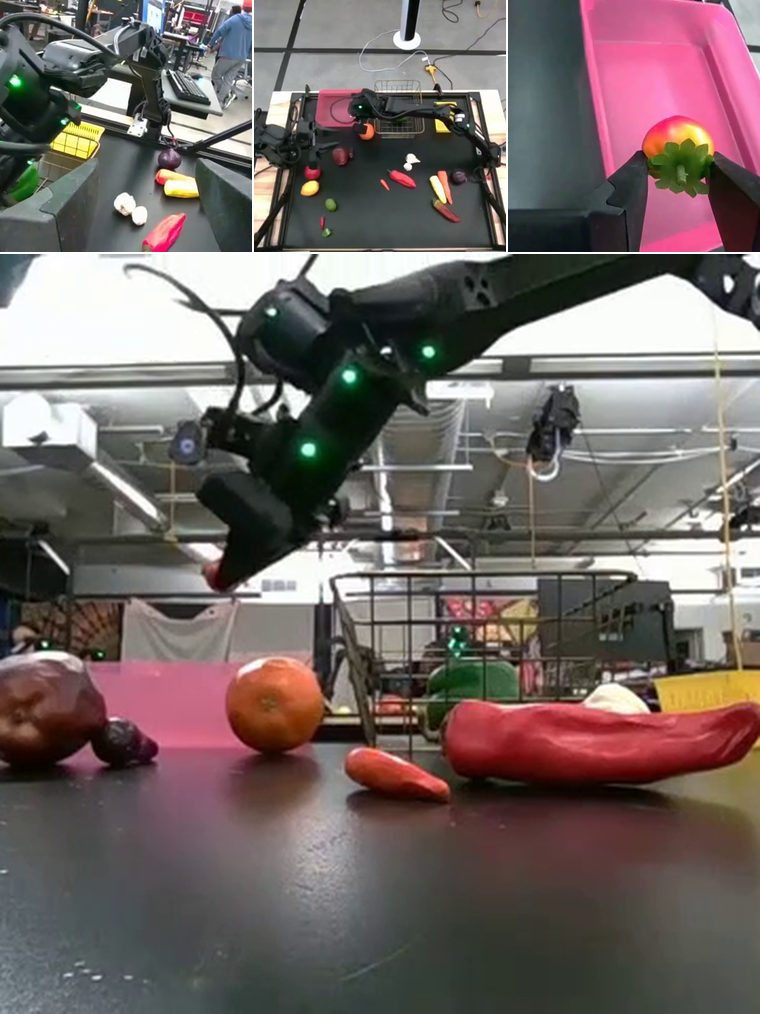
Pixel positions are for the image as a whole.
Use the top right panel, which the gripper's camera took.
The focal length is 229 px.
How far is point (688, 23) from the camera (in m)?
0.302
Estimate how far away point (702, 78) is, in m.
0.317
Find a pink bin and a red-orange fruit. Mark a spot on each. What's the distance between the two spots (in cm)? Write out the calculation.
Pink bin: pixel (648, 63), depth ≈ 29.5 cm
Red-orange fruit: pixel (677, 139), depth ≈ 9.5 cm
Gap across the image ≈ 8.8 cm
Depth gap = 29.5 - 9.5 = 20.0 cm
Total distance = √(gap across the image² + depth gap²) = √(8.8² + 20.0²) = 21.9 cm
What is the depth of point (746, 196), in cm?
6.6
